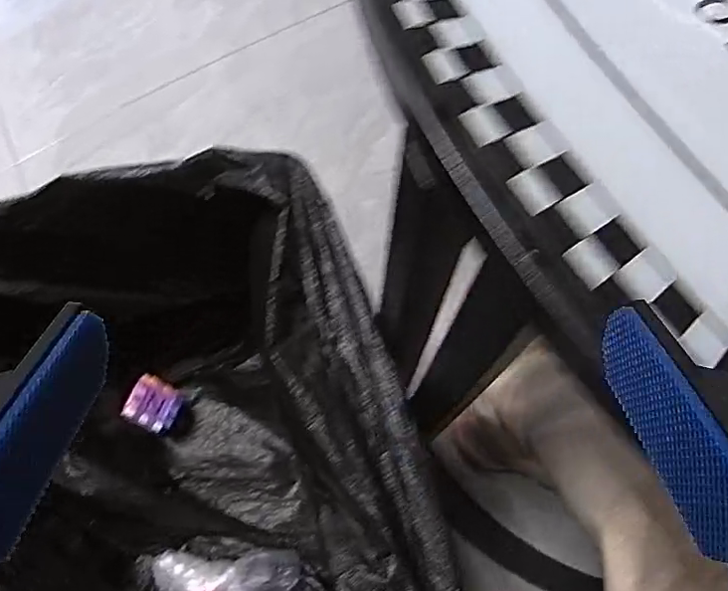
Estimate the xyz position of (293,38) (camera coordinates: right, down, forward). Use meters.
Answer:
(-0.086, -0.310, 0.696)

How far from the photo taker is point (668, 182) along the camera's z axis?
0.152m

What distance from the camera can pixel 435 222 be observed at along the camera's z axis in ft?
0.743

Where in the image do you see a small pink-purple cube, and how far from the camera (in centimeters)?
(152, 403), 47.5 centimeters

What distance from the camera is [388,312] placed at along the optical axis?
1.093 ft

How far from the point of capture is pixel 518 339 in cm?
19.7

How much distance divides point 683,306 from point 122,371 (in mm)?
447

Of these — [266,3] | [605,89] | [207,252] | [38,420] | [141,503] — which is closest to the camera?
[38,420]

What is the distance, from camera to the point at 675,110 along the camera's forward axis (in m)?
0.162

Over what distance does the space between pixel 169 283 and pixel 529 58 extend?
1.081 feet

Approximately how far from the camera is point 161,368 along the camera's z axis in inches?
19.47

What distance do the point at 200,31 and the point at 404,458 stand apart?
0.604 metres

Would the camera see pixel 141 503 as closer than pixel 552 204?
No

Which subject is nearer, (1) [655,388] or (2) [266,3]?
(1) [655,388]

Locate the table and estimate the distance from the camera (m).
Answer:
[621, 132], 0.158 m

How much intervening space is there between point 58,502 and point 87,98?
0.462 metres

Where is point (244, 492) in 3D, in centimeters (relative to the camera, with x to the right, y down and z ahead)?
(-9.5, 16.4, 48.1)

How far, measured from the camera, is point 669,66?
0.170m

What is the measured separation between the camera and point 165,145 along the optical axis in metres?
0.627

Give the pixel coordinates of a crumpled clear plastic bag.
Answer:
(220, 581)
